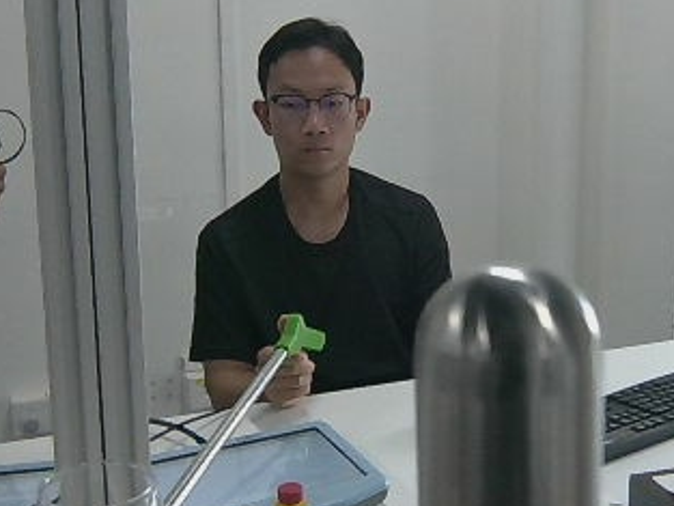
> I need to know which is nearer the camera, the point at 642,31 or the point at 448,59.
the point at 642,31
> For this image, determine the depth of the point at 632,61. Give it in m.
2.46 m
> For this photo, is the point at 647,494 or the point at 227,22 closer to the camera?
the point at 647,494
